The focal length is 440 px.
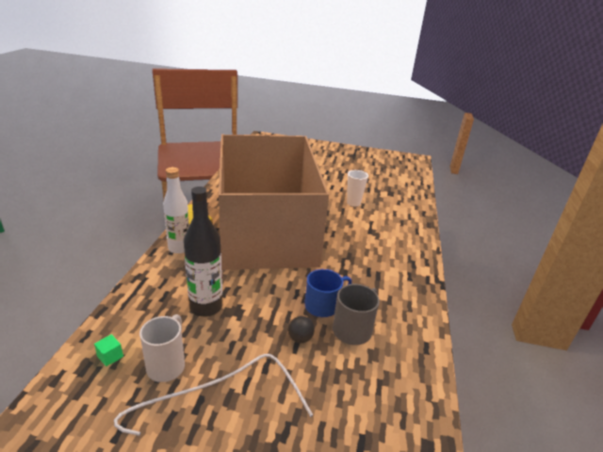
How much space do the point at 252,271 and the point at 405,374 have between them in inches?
17.88

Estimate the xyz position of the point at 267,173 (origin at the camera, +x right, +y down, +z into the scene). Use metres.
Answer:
(-0.111, -0.168, 1.409)

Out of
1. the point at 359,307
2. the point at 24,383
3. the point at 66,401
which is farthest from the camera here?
the point at 24,383

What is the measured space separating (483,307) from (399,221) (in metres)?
1.008

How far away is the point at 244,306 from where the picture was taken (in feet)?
3.342

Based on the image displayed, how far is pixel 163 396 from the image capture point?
31.39 inches

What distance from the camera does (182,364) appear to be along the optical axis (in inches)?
33.31

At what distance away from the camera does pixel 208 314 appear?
981mm

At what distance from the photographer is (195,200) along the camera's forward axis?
0.848m

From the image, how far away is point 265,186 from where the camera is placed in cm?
143.4

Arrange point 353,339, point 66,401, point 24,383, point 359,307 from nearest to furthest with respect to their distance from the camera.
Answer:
1. point 66,401
2. point 353,339
3. point 359,307
4. point 24,383

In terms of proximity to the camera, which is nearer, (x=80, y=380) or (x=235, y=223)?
(x=80, y=380)

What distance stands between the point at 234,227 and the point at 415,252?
532 millimetres

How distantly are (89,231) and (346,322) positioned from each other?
1.974 metres

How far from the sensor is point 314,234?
1.103 meters

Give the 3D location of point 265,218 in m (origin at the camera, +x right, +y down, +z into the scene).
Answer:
(-0.088, -0.017, 1.060)

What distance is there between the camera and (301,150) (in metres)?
1.381

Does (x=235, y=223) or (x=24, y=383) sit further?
(x=24, y=383)

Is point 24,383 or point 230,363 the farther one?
point 24,383

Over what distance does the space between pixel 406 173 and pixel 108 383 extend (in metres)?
1.275

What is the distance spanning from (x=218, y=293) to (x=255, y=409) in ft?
0.891

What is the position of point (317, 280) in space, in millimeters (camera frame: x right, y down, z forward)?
(39, 130, 1048)

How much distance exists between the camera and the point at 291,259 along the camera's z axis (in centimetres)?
113.7
